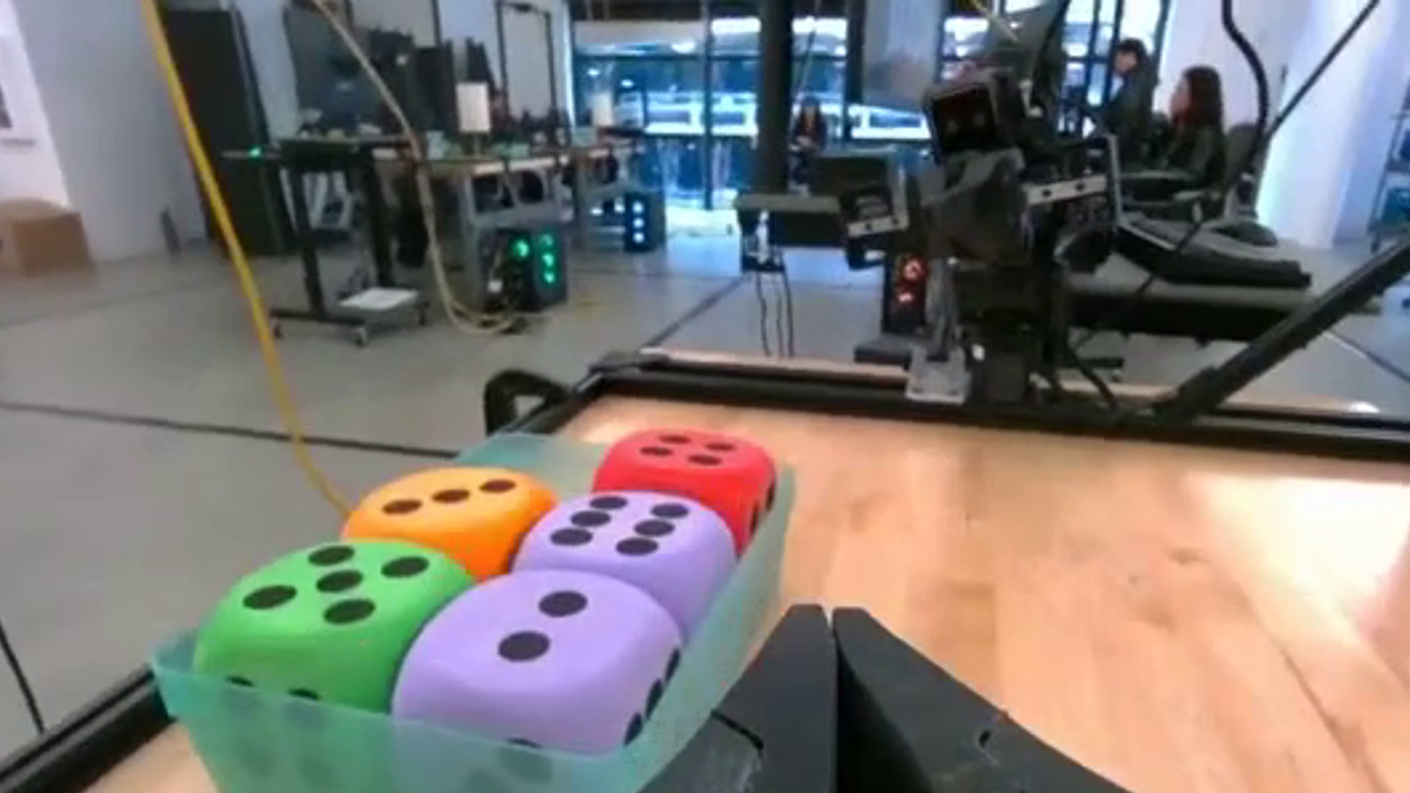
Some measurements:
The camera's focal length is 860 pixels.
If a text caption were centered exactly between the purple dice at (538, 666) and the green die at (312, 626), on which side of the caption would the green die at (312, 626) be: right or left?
left
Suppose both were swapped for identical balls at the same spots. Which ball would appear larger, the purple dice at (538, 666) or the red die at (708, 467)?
the purple dice
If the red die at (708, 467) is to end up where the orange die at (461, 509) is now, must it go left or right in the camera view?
left
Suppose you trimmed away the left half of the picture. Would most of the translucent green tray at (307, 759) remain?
no
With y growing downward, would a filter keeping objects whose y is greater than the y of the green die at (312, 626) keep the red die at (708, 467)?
no
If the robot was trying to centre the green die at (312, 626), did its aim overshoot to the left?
no
